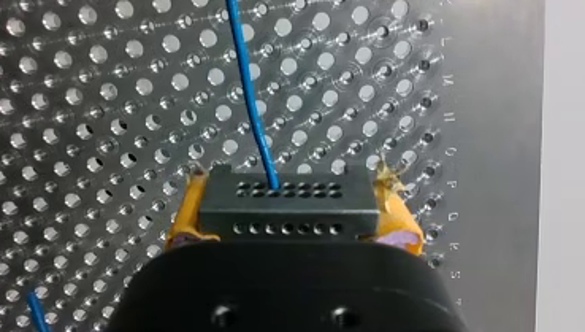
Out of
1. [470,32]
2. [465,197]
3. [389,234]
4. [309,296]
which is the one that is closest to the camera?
[309,296]

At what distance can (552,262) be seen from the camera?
0.992 feet

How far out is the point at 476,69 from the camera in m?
0.254

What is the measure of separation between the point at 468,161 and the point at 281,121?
109 mm

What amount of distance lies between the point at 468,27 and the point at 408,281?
0.204 m

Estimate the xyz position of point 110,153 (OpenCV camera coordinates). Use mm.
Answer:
(-106, -7, 275)

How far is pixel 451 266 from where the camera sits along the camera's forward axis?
11.59 inches

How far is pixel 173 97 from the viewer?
10.35 inches

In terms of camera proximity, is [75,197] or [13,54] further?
[75,197]

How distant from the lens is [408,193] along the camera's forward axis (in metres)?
0.279

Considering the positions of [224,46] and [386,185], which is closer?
[386,185]

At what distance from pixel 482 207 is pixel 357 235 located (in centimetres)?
18.8

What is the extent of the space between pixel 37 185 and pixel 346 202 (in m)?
0.233

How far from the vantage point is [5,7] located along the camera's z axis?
0.248 meters

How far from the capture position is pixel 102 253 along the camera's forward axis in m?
0.297

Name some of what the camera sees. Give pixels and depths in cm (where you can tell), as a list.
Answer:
- desk [72, 88]: 26.2 cm
- cable [246, 80]
- connector [286, 199]: 12.0 cm

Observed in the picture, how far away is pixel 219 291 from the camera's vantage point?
7.6cm

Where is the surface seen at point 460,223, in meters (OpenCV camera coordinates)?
(0.100, 0.034, 0.285)
